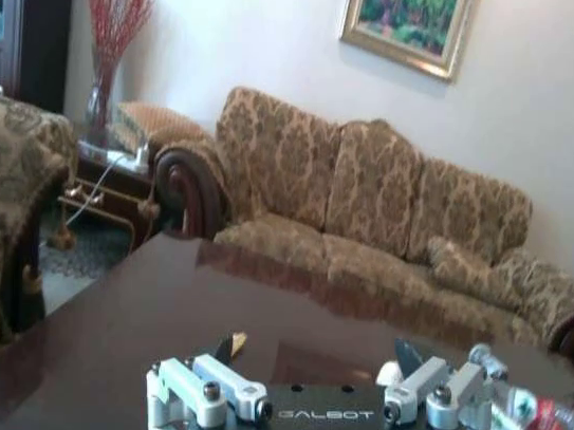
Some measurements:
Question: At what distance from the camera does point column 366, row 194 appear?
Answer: approx. 213.3 cm

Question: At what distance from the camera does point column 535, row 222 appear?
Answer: approx. 242.9 cm

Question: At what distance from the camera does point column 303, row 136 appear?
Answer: approx. 215.6 cm

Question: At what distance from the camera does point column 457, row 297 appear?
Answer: approx. 168.0 cm

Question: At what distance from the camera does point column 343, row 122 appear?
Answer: approx. 242.6 cm

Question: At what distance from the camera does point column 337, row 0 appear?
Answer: approx. 233.9 cm

